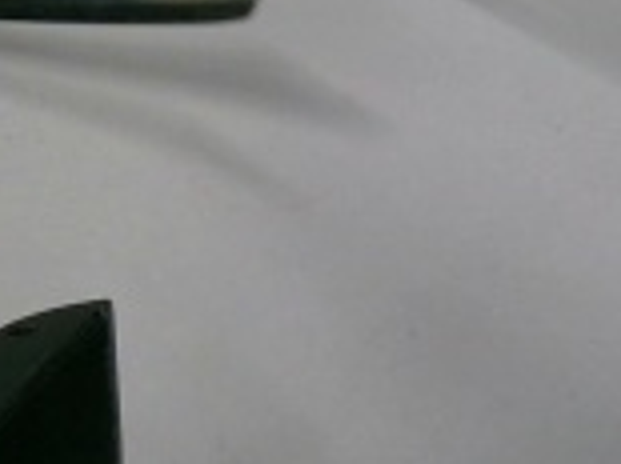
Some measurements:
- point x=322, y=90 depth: 7.7 inches
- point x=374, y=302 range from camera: 6.1 inches
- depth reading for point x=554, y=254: 6.2 inches
